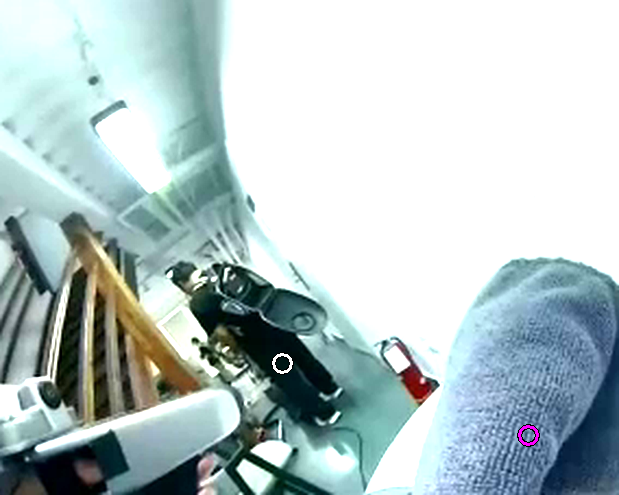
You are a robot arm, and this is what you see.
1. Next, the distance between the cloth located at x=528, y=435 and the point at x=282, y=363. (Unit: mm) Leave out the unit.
2625
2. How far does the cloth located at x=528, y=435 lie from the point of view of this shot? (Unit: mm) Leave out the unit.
56
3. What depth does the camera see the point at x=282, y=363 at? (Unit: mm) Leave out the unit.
2535
